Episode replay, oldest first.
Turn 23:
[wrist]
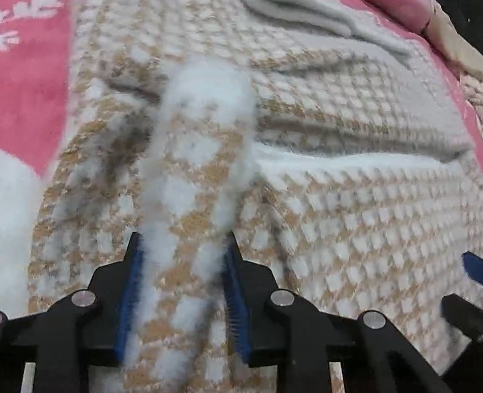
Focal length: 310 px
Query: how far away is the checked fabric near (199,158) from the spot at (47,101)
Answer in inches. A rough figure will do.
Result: 4 inches
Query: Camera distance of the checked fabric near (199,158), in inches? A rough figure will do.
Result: 4 inches
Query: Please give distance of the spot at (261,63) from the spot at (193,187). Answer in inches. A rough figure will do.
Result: 4 inches
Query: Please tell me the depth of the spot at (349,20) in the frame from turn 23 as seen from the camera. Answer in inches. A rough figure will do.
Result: 9 inches
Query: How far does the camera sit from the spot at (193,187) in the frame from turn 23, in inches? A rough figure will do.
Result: 3 inches
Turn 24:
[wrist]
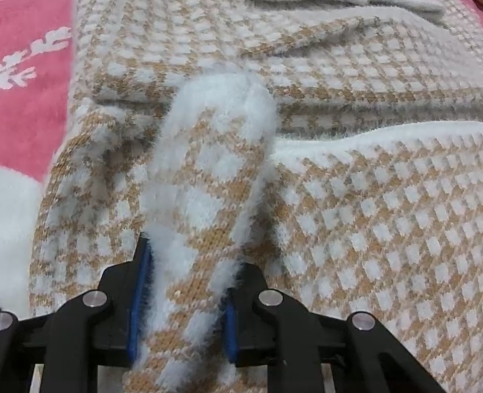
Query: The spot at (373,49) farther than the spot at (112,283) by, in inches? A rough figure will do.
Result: 3 inches
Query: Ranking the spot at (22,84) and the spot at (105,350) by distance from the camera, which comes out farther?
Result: the spot at (22,84)
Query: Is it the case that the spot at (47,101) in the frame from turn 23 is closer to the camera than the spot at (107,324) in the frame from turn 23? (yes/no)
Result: no
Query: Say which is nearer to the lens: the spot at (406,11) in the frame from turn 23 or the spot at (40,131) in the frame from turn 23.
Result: the spot at (40,131) in the frame from turn 23
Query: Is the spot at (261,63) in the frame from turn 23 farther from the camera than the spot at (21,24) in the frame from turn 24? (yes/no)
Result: no
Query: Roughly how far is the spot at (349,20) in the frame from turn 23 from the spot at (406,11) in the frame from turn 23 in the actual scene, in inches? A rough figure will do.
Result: 17 inches
